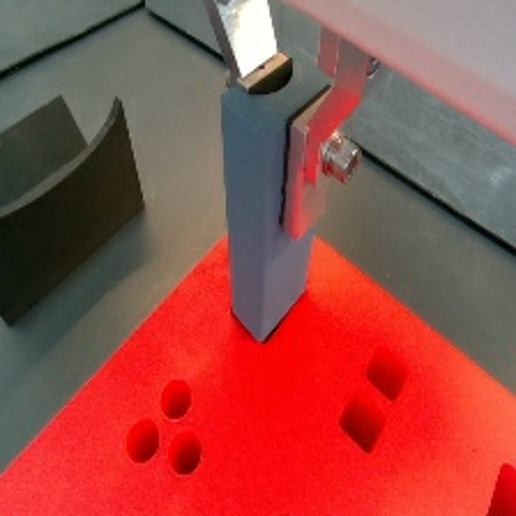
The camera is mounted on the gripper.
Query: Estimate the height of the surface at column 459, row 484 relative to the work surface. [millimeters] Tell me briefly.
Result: It's 50 millimeters up.
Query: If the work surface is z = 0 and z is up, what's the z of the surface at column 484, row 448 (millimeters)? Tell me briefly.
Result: Its height is 50 millimeters.
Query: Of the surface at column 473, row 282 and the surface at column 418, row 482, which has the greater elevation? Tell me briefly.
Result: It's the surface at column 418, row 482.
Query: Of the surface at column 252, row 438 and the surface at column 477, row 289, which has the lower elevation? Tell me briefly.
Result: The surface at column 477, row 289 is lower.
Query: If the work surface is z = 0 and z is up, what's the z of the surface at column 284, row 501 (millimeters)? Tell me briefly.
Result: It's 50 millimeters up.
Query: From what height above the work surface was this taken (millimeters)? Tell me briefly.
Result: It's 217 millimeters up.
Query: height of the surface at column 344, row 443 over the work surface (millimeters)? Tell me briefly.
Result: Its height is 50 millimeters.
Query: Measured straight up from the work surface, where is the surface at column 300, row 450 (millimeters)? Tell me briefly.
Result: Its height is 50 millimeters.
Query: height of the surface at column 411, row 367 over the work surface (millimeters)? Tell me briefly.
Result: It's 49 millimeters up.
